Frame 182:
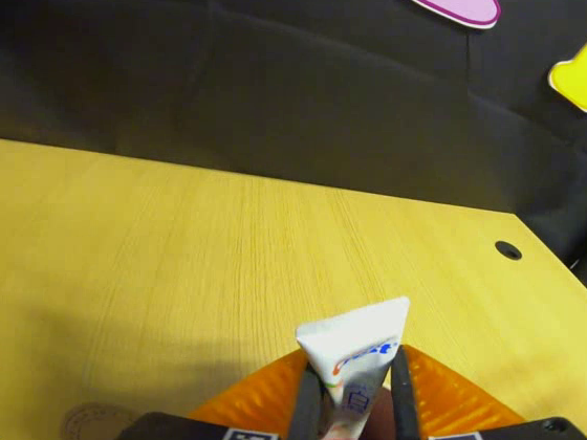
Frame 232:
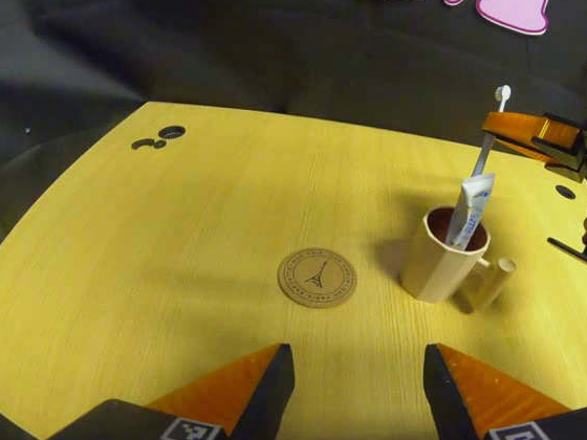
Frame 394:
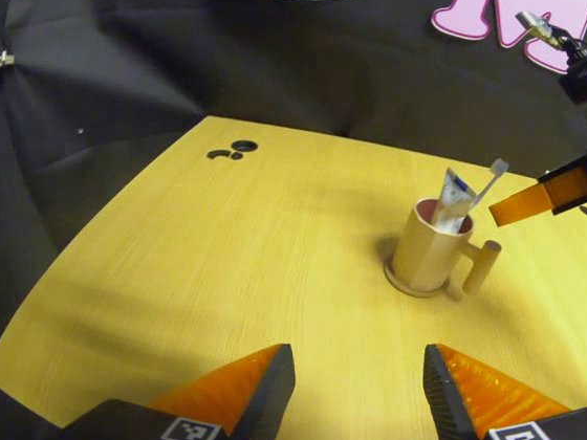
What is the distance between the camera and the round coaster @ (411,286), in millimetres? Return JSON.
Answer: {"answer_mm": 357}
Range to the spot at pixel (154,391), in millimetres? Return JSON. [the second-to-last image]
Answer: {"answer_mm": 247}
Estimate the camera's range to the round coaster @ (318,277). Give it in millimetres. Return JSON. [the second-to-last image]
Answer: {"answer_mm": 358}
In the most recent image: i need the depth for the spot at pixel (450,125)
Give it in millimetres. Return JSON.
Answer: {"answer_mm": 606}
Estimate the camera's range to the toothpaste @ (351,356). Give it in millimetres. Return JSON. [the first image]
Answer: {"answer_mm": 107}
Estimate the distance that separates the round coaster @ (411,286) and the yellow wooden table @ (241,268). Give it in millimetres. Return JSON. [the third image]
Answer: {"answer_mm": 192}
